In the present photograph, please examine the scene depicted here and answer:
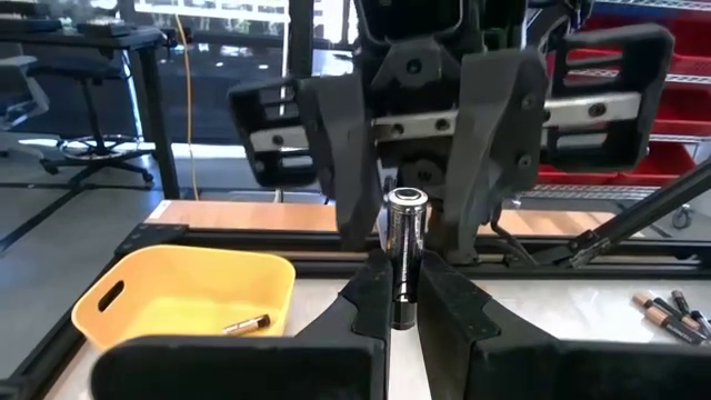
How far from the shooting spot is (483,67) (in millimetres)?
126

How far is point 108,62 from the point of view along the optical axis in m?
2.136

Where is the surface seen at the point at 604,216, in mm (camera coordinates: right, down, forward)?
(380, 18, 552)

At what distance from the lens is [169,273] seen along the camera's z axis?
327 mm

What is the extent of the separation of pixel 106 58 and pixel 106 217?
0.977 metres

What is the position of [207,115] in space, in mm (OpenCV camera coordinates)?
(-1062, -627, 2515)

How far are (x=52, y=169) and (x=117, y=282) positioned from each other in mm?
2649

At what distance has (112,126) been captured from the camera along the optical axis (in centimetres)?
245.9

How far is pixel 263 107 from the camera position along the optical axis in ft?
0.571

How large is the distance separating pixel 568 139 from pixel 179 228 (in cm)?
40.2

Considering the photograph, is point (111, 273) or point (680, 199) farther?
point (680, 199)

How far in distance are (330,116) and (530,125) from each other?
7.6cm

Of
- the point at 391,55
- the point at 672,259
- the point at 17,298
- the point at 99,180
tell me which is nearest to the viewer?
the point at 391,55

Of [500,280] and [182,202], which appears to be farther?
[182,202]

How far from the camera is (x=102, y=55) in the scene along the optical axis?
6.974 ft

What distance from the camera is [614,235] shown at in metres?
0.402

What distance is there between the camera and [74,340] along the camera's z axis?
289 mm

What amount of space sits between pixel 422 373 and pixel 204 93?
8.458 ft

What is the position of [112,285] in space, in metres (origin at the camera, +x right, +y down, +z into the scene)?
(-0.200, 0.066, 0.290)

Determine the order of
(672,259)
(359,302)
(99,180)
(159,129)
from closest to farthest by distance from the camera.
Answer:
(359,302) < (672,259) < (159,129) < (99,180)

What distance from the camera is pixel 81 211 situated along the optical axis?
6.382 feet

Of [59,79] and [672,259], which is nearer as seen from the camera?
[672,259]

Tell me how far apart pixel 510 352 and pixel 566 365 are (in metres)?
0.011
